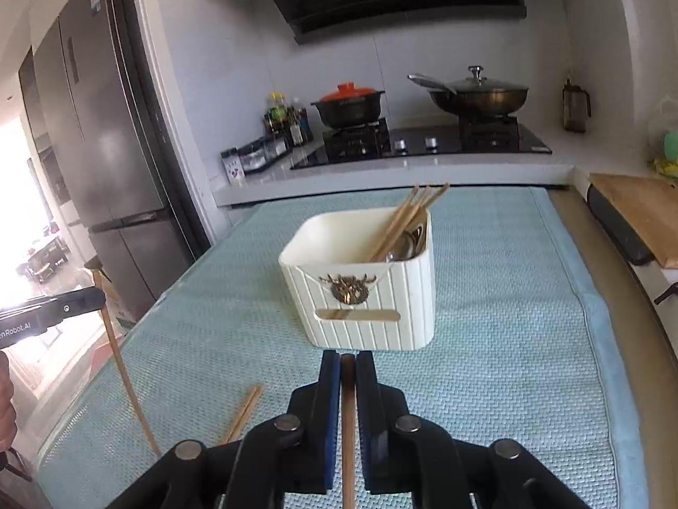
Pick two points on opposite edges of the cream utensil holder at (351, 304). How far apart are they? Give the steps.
Actual size ≈ 15.7 cm
Opposite edges: (287, 285), (434, 276)
Size in the image = sqrt((434 - 287)^2 + (285 - 276)^2) = 147 px
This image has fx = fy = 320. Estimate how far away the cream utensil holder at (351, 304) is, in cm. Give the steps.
Distance = focal length * actual size / size in the image = 320 * 15.7 / 147 = 34.2 cm
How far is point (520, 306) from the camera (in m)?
0.370
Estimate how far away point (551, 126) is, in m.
0.936
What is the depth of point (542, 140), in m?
0.785
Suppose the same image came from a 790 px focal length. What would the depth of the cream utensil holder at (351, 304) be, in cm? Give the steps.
Distance = focal length * actual size / size in the image = 790 * 15.7 / 147 = 84.4 cm
